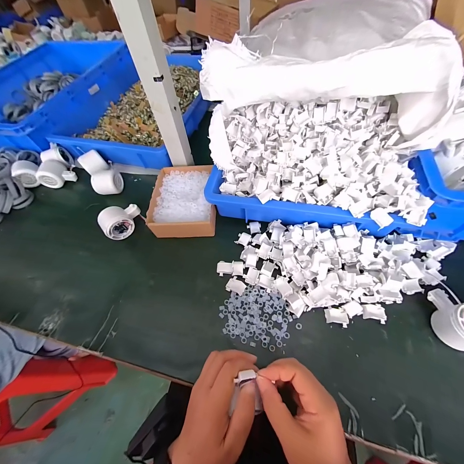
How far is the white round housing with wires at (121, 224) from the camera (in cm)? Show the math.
Edge pixels: (98, 215), (140, 214)
Physical size ≈ 9.2 cm
Apparent size = √((140 - 98)² + (215 - 214)²) = 42 px
Focal length ≈ 200 px
Depth = focal length · physical size / apparent size = 200 · 9.2 / 42 = 43.8 cm
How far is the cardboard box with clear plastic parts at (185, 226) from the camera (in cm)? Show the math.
Edge pixels: (180, 166), (180, 238)
Physical size ≈ 16.3 cm
Apparent size = 238 - 166 = 72 px
Depth = focal length · physical size / apparent size = 200 · 16.3 / 72 = 45.3 cm
